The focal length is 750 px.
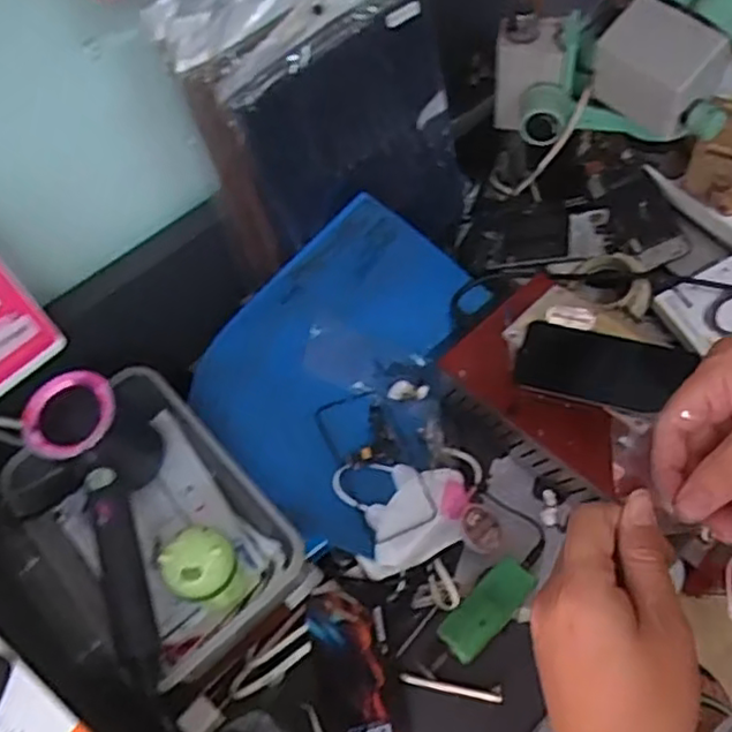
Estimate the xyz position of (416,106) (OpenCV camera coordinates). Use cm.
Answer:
(5.3, -25.6, 74.4)

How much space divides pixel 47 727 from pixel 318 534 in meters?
0.28

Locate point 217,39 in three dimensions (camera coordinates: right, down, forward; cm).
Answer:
(-11.2, -25.1, 59.3)

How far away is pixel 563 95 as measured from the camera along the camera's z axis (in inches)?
31.45

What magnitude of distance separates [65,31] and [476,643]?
0.60 meters

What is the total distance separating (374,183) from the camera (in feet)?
2.54

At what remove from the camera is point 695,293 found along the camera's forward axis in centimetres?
77.4

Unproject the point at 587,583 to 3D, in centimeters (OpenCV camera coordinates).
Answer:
(10.5, 10.4, 34.4)

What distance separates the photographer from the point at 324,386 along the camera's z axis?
29.81 inches

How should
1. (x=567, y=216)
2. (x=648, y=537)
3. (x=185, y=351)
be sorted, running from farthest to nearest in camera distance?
(x=567, y=216) → (x=185, y=351) → (x=648, y=537)

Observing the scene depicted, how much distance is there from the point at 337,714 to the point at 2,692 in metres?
0.27

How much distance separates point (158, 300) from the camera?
76.4cm

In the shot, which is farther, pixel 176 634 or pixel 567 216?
pixel 567 216

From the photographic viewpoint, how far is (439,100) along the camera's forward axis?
2.338ft

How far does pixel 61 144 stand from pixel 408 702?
56.6cm

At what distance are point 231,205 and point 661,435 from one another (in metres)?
0.45

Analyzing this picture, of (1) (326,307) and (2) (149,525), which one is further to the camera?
(1) (326,307)

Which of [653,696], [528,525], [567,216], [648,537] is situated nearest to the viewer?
[653,696]

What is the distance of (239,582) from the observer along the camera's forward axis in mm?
626

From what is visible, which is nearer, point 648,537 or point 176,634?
point 648,537

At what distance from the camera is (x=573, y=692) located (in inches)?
12.97

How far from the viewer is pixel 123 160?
0.70 metres

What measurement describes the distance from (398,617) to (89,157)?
499 millimetres
